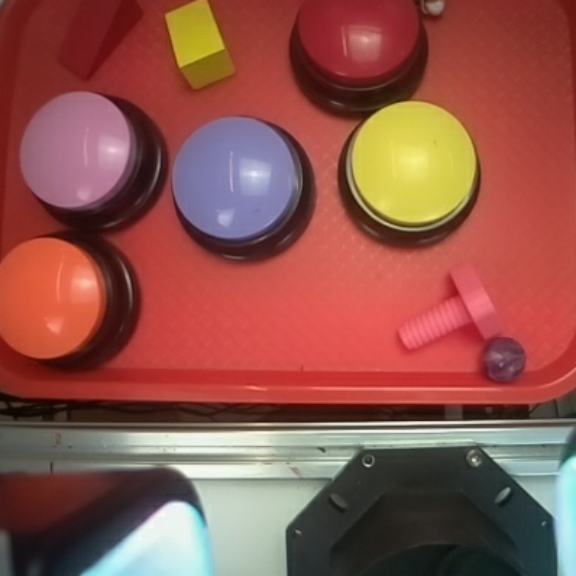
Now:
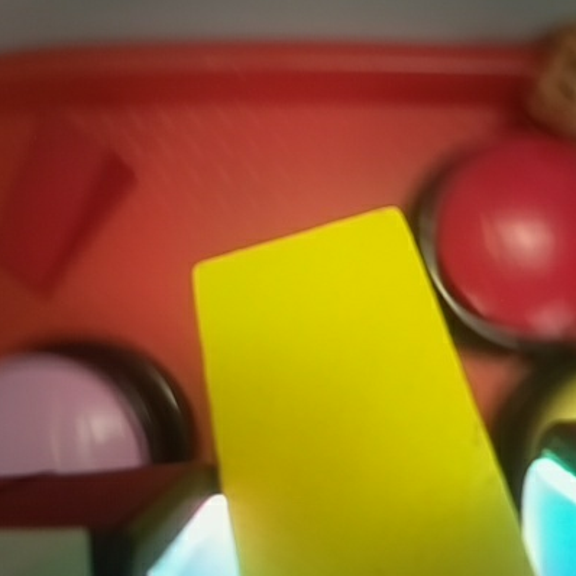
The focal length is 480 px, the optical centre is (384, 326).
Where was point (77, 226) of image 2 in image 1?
[106, 35]
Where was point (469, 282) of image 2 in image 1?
[313, 46]
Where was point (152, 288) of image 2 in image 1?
[145, 70]
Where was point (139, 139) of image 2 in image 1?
out of view
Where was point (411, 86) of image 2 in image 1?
out of view
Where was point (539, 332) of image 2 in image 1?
[354, 76]
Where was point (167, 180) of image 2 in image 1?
[158, 13]
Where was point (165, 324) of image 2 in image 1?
[150, 90]
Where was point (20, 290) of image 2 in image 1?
[72, 73]
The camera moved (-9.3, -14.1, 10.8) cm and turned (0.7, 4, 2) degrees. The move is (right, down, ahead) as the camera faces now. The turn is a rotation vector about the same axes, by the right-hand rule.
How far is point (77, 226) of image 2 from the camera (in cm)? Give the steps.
Match in image 1: (106, 35)
Lens distortion: too large to triangulate
Estimated depth ≈ 16.9 cm
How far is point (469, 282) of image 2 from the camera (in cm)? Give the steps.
Match in image 1: (313, 46)
Lens distortion: too large to triangulate
Estimated depth ≈ 15.7 cm
